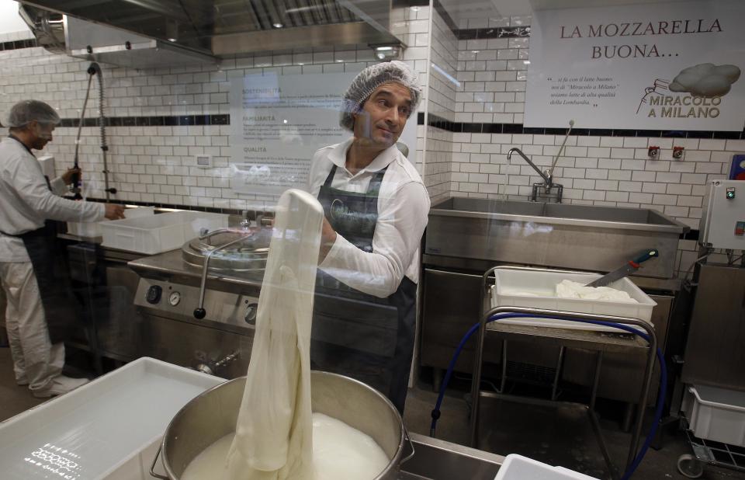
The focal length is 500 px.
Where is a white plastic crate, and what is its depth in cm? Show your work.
Location: (549, 300)
Endpoints: (491, 290), (651, 308)
Size in pixels = √((651 − 491)² + (308 − 290)²) = 161 px
Actual size ≈ 57.2 cm
Distance = focal length × actual size / size in pixels = 500 × 57.2 / 161 = 177.6 cm
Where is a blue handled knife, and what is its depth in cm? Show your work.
Location: (625, 269)
Endpoints: (585, 286), (657, 251)
Size in pixels = √((657 − 585)² + (286 − 251)²) = 80 px
Actual size ≈ 30.3 cm
Distance = focal length × actual size / size in pixels = 500 × 30.3 / 80 = 189.4 cm
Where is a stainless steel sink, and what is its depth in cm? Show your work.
Location: (552, 234)
Endpoints: (427, 227), (676, 241)
Size in pixels = √((676 − 427)² + (241 − 227)²) = 249 px
Actual size ≈ 116.2 cm
Distance = focal length × actual size / size in pixels = 500 × 116.2 / 249 = 233.3 cm
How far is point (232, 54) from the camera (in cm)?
130.4
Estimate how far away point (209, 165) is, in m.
1.416
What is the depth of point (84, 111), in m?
1.363
